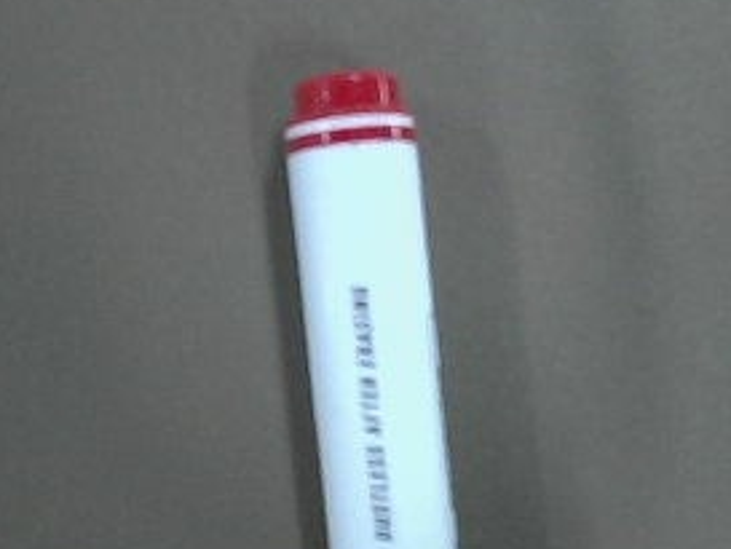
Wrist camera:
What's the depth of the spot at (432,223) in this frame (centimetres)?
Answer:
15.8
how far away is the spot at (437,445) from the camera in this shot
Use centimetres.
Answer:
14.5
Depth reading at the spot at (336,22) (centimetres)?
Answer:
15.9
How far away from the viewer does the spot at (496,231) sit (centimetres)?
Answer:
15.8
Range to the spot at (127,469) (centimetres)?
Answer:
15.6
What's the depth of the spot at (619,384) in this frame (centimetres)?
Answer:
15.8
